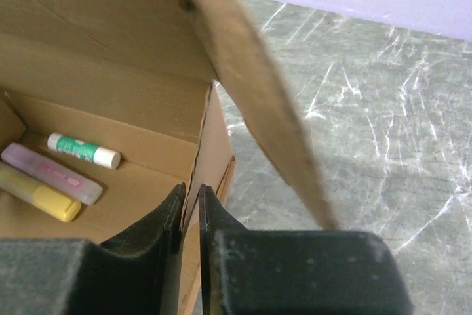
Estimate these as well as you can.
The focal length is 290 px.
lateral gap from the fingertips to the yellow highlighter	left 0.189m
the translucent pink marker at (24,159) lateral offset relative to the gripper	left 0.190m
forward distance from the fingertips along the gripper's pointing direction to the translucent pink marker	0.112m
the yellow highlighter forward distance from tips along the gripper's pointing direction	0.085m
